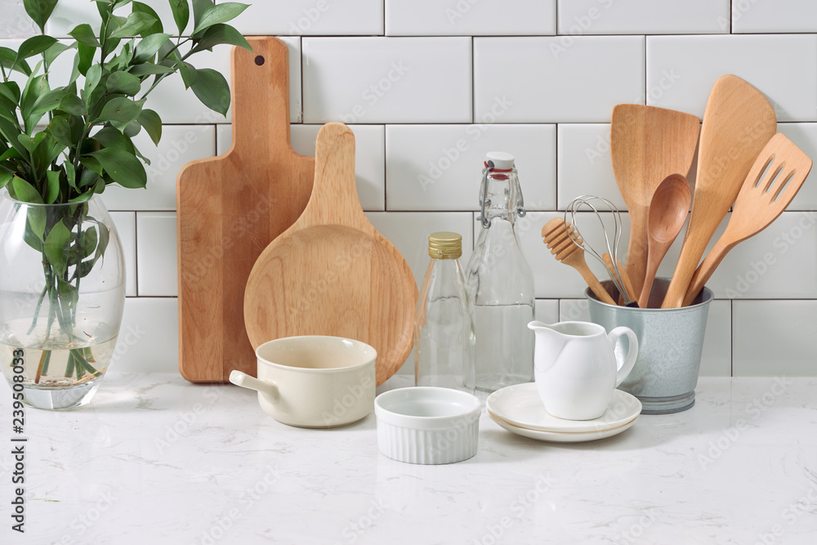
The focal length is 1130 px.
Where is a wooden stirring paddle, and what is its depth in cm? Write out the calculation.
Location: (721, 168)
Opposite edges: (673, 307), (750, 85)
Apparent span = √((750 − 673)² + (307 − 85)²) = 235 px
Actual span ≈ 21.5 cm
Distance from the camera = focal length × actual span / apparent span = 1130 × 21.5 / 235 = 103.4 cm
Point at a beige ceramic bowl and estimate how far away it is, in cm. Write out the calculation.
Location: (313, 380)
Opposite edges: (229, 378), (373, 381)
Apparent span = √((373 − 229)² + (381 − 378)²) = 144 px
Actual span ≈ 12.2 cm
Distance from the camera = focal length × actual span / apparent span = 1130 × 12.2 / 144 = 95.7 cm
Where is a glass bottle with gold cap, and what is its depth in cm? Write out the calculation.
Location: (444, 319)
Opposite edges: (444, 231), (445, 386)
Apparent span = √((445 − 444)² + (386 − 231)²) = 155 px
Actual span ≈ 14.2 cm
Distance from the camera = focal length × actual span / apparent span = 1130 × 14.2 / 155 = 103.5 cm
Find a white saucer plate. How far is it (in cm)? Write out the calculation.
Location: (539, 420)
Opposite edges: (487, 407), (636, 417)
Apparent span = √((636 − 487)² + (417 − 407)²) = 149 px
Actual span ≈ 12.7 cm
Distance from the camera = focal length × actual span / apparent span = 1130 × 12.7 / 149 = 96.3 cm
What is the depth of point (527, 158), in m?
1.069
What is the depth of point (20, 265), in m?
0.974
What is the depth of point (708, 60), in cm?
105.0
